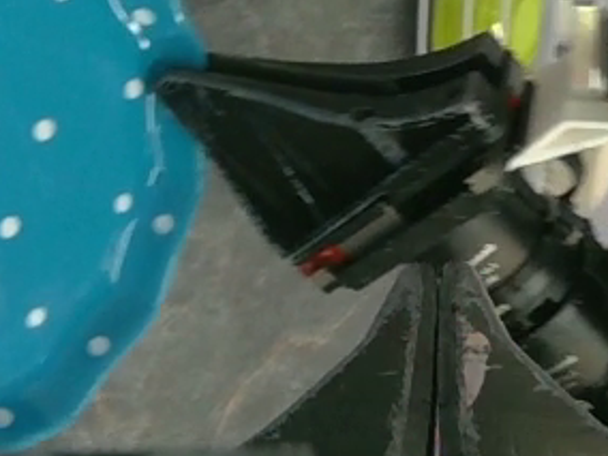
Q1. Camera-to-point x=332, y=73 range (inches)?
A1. 13.1

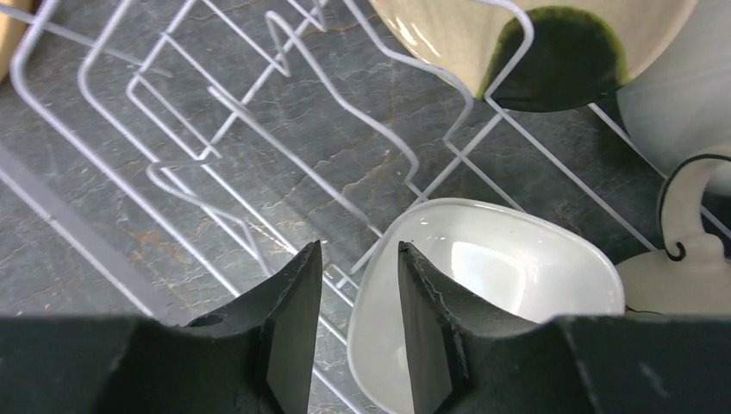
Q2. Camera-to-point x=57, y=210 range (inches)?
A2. 10.5

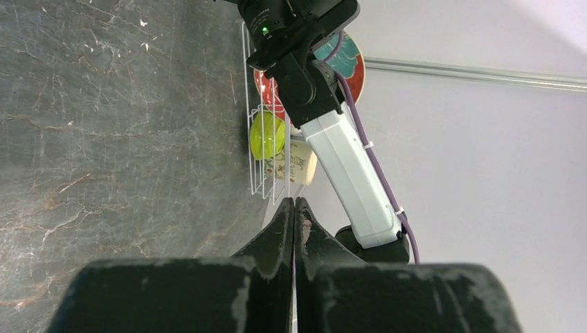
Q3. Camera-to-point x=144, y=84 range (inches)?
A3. 14.1

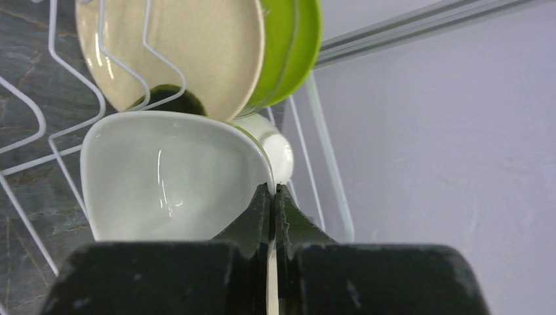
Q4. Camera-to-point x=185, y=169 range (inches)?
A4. 6.7

